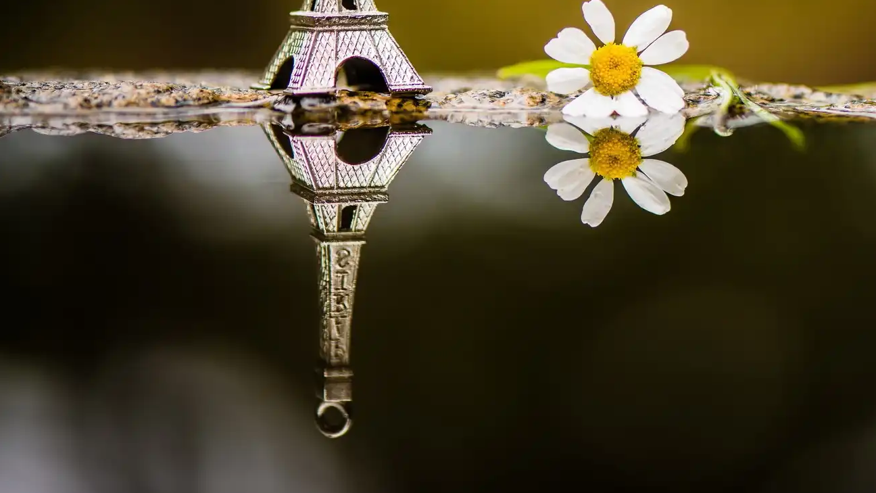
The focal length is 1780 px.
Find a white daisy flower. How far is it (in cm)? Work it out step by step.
Pixel: (618, 65)
Edge pixels: (546, 76), (685, 52)
Size in the image = sqrt((685 - 546)**2 + (76 - 52)**2) = 141 px
True size ~ 2.0 cm
Depth = focal length * true size / size in the image = 1780 * 2.0 / 141 = 25.2 cm
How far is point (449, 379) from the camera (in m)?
0.16
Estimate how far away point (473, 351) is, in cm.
16.3
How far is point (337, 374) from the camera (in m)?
0.16
